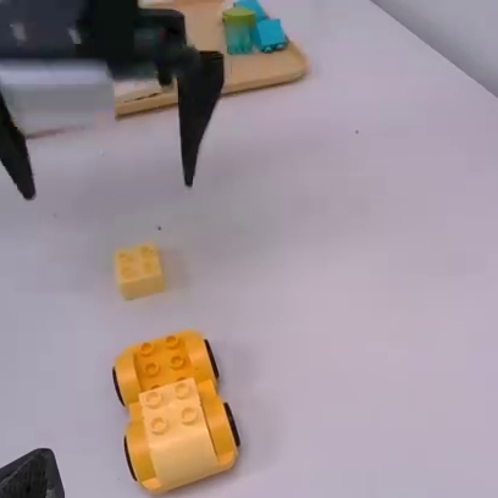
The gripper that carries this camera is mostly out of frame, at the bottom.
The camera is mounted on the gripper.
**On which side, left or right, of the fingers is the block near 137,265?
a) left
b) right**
a

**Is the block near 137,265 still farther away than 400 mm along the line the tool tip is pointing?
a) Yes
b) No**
b

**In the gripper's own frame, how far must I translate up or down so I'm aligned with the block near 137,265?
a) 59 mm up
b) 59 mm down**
b

